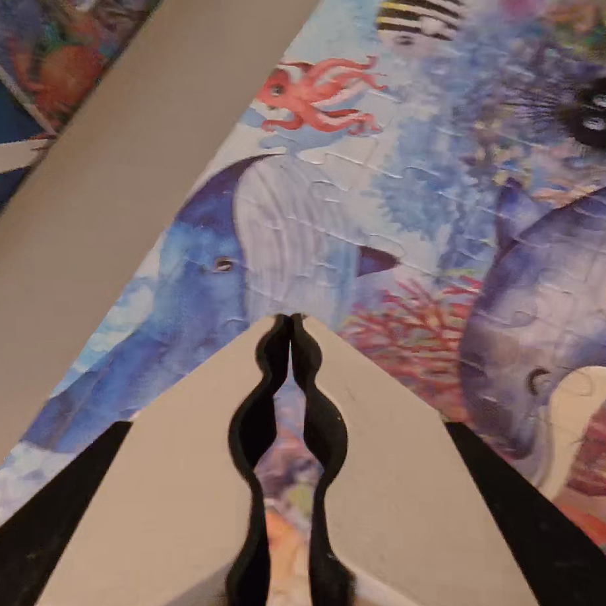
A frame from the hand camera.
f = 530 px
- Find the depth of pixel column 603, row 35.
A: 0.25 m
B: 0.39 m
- A
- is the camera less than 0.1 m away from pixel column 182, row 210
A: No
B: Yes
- A
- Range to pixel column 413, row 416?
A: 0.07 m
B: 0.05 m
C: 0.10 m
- C
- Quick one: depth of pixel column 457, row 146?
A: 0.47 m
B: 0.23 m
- B
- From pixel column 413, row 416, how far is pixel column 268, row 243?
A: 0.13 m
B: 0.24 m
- A
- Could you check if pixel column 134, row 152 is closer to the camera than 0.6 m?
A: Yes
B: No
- A
